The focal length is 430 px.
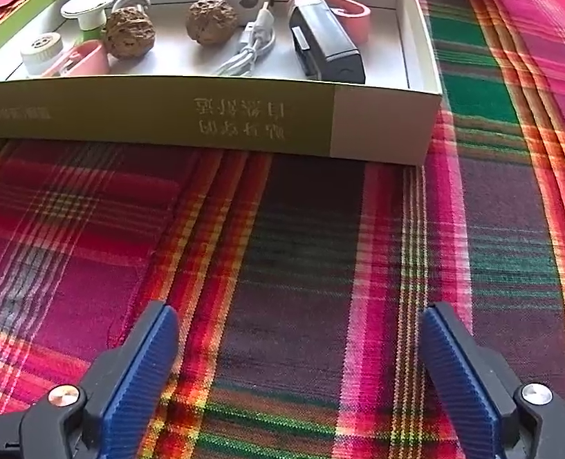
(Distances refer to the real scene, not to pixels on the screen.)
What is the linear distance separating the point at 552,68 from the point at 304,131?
0.179 meters

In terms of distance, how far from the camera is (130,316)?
0.127 m

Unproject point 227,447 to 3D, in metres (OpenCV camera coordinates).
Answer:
(-0.015, 0.059, 0.103)

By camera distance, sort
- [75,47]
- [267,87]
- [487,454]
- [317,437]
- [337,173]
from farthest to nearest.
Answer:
[75,47] → [337,173] → [267,87] → [317,437] → [487,454]

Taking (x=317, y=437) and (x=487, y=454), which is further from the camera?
(x=317, y=437)

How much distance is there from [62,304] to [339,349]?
3.60 inches

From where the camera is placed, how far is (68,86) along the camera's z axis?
5.80 inches

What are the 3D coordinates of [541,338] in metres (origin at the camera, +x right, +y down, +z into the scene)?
(0.083, 0.037, 0.116)

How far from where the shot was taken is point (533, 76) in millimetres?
201

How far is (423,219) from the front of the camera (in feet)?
0.481

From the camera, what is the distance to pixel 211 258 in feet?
0.459

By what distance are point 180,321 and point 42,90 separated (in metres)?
0.112

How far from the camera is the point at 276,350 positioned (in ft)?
0.394

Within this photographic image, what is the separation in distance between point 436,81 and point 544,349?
0.098 meters

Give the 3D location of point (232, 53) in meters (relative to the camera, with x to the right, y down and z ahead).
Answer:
(-0.027, -0.093, 0.211)

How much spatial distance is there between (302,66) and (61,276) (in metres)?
0.143

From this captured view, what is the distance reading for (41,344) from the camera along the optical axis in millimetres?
121

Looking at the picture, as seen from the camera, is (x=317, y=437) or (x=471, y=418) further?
(x=317, y=437)

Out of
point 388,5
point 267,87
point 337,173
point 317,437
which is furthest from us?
point 388,5

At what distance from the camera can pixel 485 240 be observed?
140 mm

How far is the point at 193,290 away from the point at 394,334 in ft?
0.208

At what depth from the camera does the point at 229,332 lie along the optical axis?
0.407 feet

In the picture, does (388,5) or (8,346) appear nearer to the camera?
(8,346)
